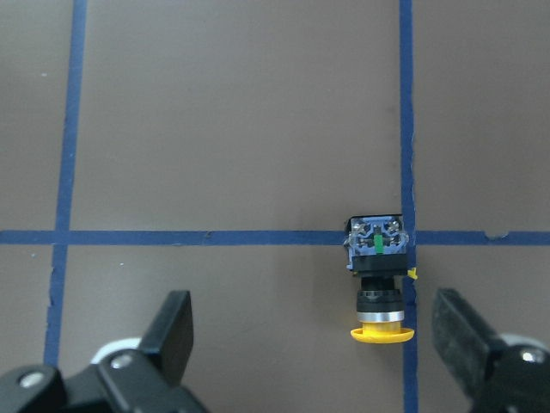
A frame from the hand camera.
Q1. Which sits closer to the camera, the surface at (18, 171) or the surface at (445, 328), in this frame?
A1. the surface at (445, 328)

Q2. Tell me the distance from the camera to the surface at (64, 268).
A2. approximately 27.2 centimeters

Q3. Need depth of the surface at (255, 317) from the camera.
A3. approximately 27.1 centimeters

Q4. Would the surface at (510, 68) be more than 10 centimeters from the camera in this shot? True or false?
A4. true

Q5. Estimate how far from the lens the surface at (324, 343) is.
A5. approximately 27.0 centimeters

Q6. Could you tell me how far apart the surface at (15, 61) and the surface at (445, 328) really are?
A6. approximately 32.5 centimeters

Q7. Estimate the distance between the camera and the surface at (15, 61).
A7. approximately 28.9 centimeters

